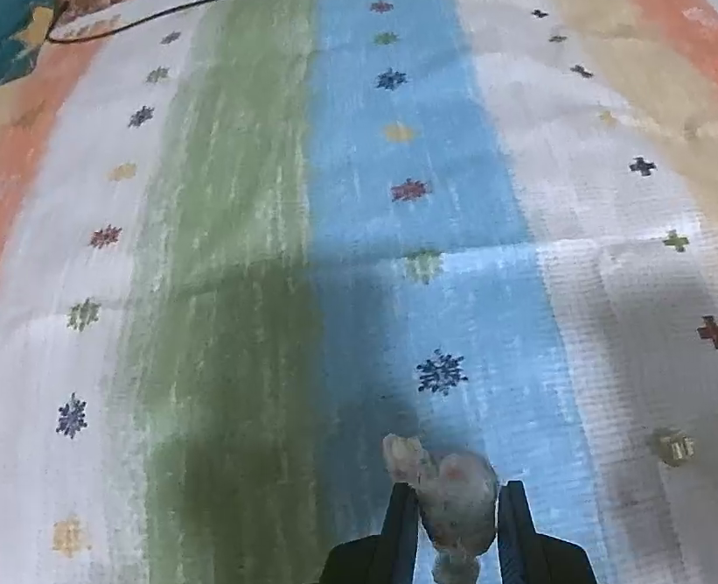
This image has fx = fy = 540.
### Between the surface at column 97, row 56 and the surface at column 387, row 294, what's closest to the camera?
surface at column 387, row 294

### I'd like the distance from the camera to the surface at column 201, row 580. Answer in cm.
19.3

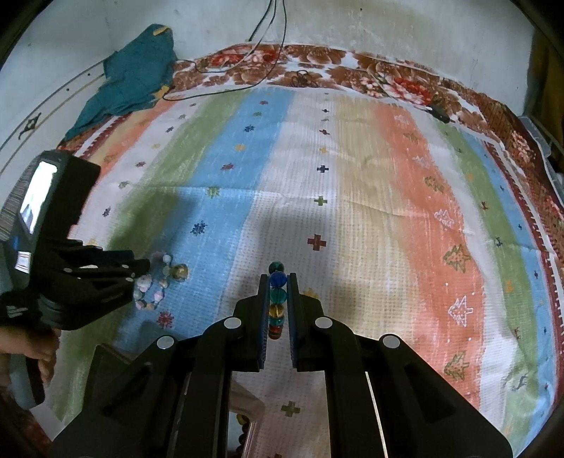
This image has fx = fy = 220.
### Between the surface at column 154, row 323 and the surface at column 202, row 191, what's closest to the camera?
surface at column 154, row 323

### I'd like the distance from the camera to the surface at column 113, row 213. Answer in cm.
26.6

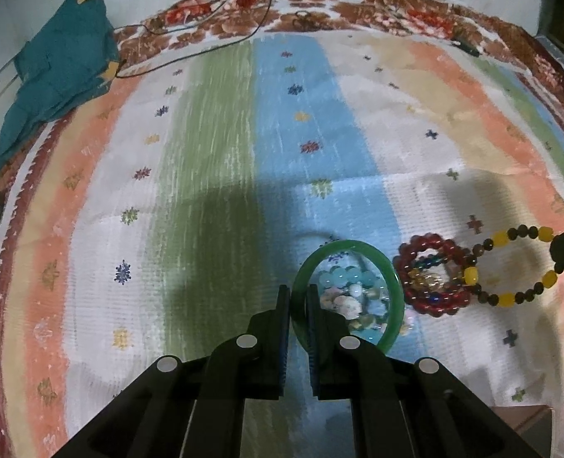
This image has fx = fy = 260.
### Between the surface at column 256, row 326 and the surface at column 480, row 71, what's closest to the camera?
surface at column 256, row 326

### I'd like the distance from the camera to the surface at column 268, row 72. Answer in cm.
33.0

